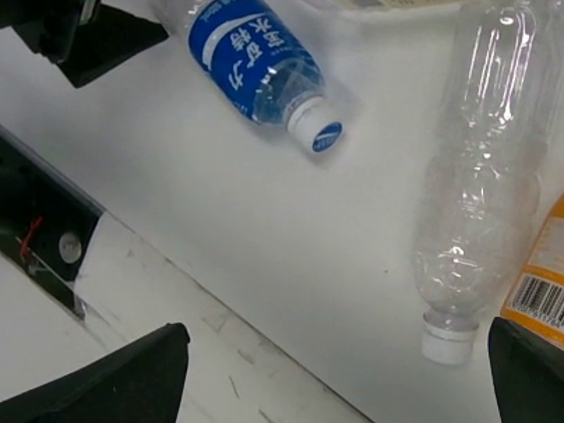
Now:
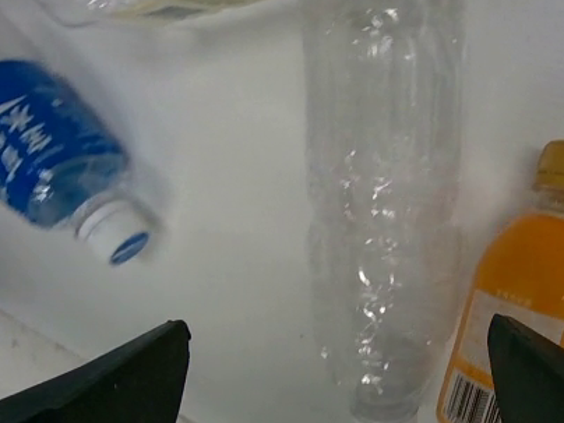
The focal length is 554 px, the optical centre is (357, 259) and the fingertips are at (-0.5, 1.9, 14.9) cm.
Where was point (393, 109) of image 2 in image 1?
[512, 79]
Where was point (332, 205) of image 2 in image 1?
[450, 144]
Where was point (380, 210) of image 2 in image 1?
[488, 148]
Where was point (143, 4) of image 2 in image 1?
out of view
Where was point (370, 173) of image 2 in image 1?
[485, 121]
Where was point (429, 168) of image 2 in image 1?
[528, 126]
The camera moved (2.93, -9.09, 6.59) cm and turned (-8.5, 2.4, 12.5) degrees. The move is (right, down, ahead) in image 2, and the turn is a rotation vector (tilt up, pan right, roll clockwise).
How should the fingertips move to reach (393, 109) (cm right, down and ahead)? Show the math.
Match in image 1: (512, 79)
Lens distortion: small
With the camera's turn undone = (512, 79) rotated by (8.5, -2.4, -12.5) degrees = (443, -44)
Shift in y = -44 - 109 = -153 px
Pixels from centre = -44 - 259 = -303 px
Depth = (focal length × move down - pixels from centre × move ahead) / shift = (554 × (-9.09) - (-303) × 6.59) / (-153) = (-5035.86 - (-1996.77)) / (-153) = -3039.09 / (-153) = 19.9 cm
Right of the camera = (x - centre x) × depth / focal length = (393 - 357) × 19.9 / 554 = 1.3 cm
Down from the camera = (y - centre y) × depth / focal length = (109 - 259) × 19.9 / 554 = -5.4 cm
Offset = (right, down, depth) - fingertips = (1.3, -5.4, 19.9) - (-0.5, 1.9, 14.9) = (1.8, -7.3, 5.0) cm
Would closing now pinch that exact spot? no
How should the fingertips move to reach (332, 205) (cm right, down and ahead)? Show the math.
Match in image 1: (450, 144)
Lens distortion: small
With the camera's turn undone = (450, 144) rotated by (8.5, -2.4, -12.5) degrees = (393, 40)
Shift in y = 40 - 205 = -165 px
Pixels from centre = 40 - 259 = -219 px
Depth = (focal length × move down - pixels from centre × move ahead) / shift = (554 × (-9.09) - (-219) × 6.59) / (-165) = (-5035.86 - (-1443.21)) / (-165) = -3592.65 / (-165) = 21.8 cm
Right of the camera = (x - centre x) × depth / focal length = (332 - 357) × 21.8 / 554 = -1.0 cm
Down from the camera = (y - centre y) × depth / focal length = (205 - 259) × 21.8 / 554 = -2.1 cm
Offset = (right, down, depth) - fingertips = (-1.0, -2.1, 21.8) - (-0.5, 1.9, 14.9) = (-0.5, -4.0, 6.9) cm
Would closing now pinch that exact spot? no
